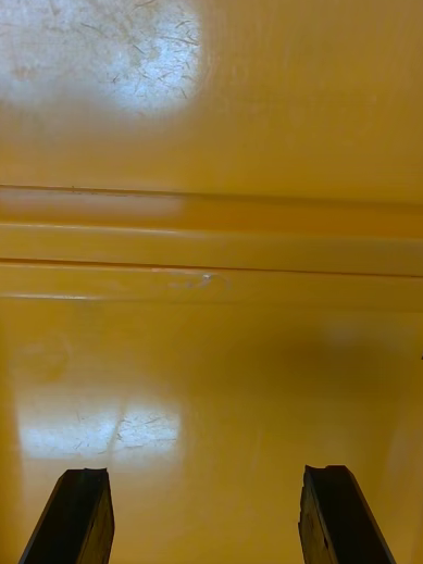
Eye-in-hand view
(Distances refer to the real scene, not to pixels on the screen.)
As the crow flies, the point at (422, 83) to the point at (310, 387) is 17.5cm.
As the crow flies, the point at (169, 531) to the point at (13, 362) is 16.0cm.
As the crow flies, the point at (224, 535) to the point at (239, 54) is 30.1cm.
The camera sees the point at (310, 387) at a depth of 26.0cm.
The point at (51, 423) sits 26.8cm from the camera.
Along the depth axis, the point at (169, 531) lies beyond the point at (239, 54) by 9.5cm.
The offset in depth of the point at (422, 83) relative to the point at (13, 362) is -4.8cm.
